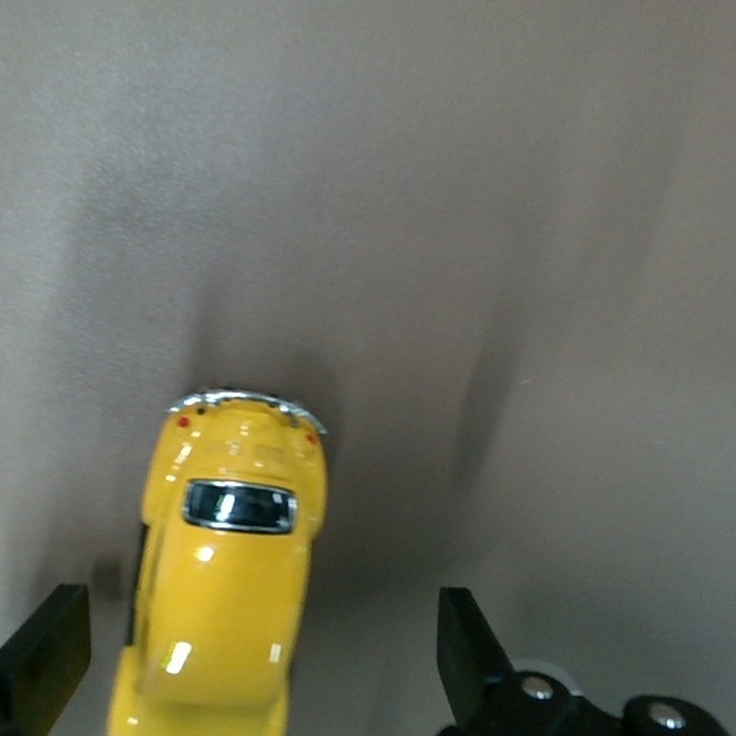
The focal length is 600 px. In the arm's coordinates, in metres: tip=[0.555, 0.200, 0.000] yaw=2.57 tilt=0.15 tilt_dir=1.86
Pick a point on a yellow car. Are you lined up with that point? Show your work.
Yellow car: pixel (235, 483)
Spot straight below the gripper: (266, 599)
Offset right in the picture ≈ -0.007 m
Offset up in the picture ≈ 0.042 m
Picture right, in the arm's axes = (cos(yaw), sin(yaw)) = (cos(2.57), sin(2.57)) = (-0.841, 0.541)
Picture up, in the arm's axes = (-sin(yaw), cos(yaw)) = (-0.541, -0.841)
Move = offset right × picture right + offset up × picture up = -0.007 × (-0.841, 0.541) + 0.042 × (-0.541, -0.841) = (-0.017, -0.039) m
Target = tip + move = (0.555, 0.200) + (-0.017, -0.039) = (0.538, 0.161) m
Length of the move = √((-0.017)² + (-0.039)²) = 0.043 m
Lined up (within 0.02 m)? 0.043 ≥ 0.02, so no
